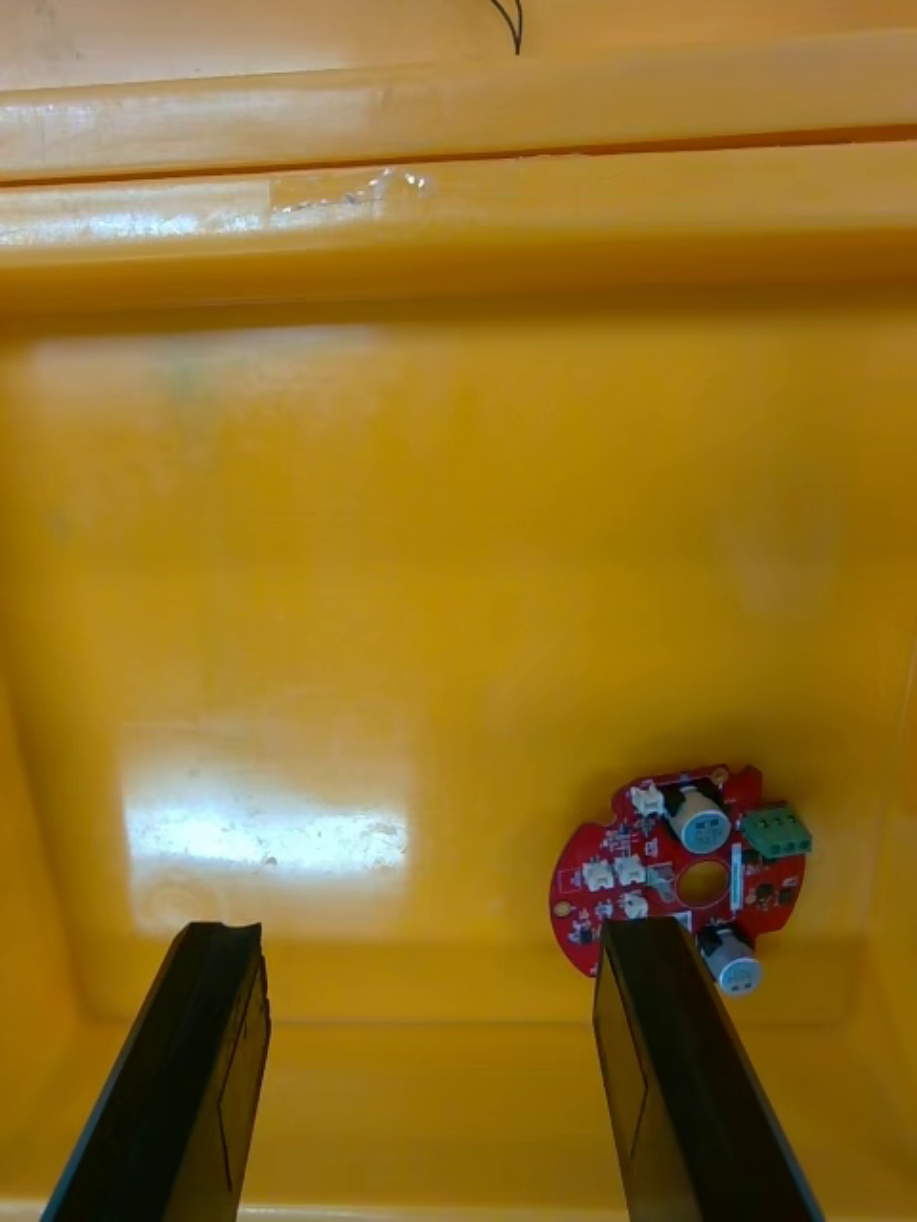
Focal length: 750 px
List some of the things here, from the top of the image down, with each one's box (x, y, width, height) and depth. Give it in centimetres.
yellow plastic bin: [0, 34, 917, 1188], 22.3 cm
red circuit board: [548, 766, 258, 210], 24.6 cm

